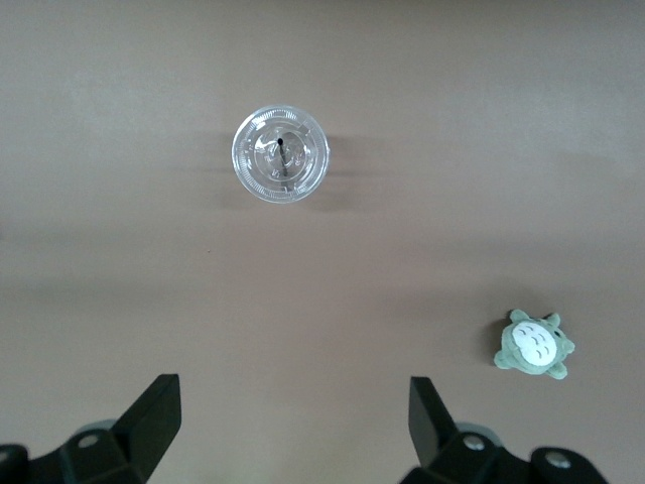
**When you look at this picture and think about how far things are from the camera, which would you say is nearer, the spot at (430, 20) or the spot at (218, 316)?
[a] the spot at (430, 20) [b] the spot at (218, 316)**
[a]

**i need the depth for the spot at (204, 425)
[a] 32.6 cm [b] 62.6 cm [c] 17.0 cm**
[b]

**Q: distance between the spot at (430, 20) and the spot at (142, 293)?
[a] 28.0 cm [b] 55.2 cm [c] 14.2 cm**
[b]

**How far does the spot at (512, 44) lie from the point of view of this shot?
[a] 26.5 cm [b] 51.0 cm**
[b]

